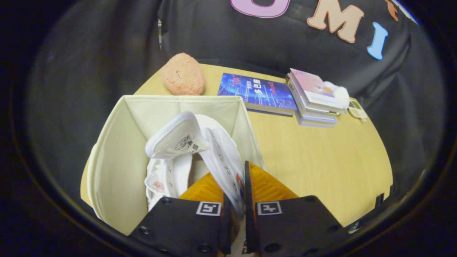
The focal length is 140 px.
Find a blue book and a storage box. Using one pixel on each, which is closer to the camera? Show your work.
Blue book: pixel (266, 95), depth: about 46.4 cm
Storage box: pixel (141, 112), depth: about 19.5 cm
Compare the depths: 19.5 < 46.4
Closer to the camera: storage box
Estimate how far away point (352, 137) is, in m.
0.44
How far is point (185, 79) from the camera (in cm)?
37.1
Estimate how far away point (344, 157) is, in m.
0.36
